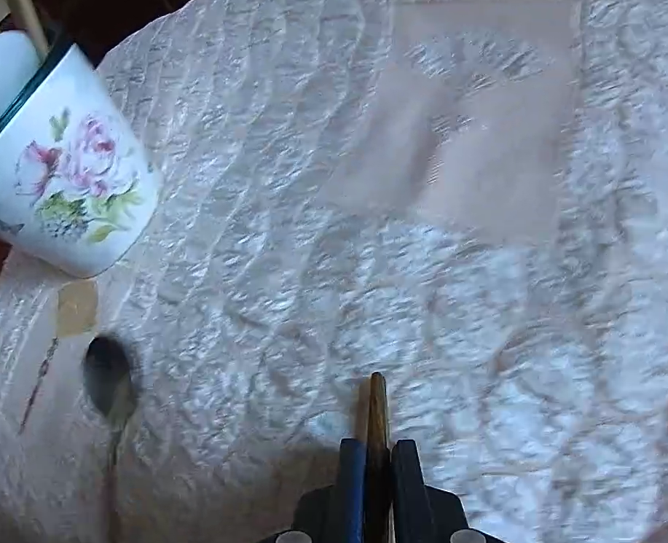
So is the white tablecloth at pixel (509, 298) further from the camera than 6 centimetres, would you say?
yes
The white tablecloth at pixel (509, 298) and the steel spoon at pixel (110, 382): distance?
around 18.1 centimetres
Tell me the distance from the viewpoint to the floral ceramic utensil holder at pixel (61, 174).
around 19.9 centimetres
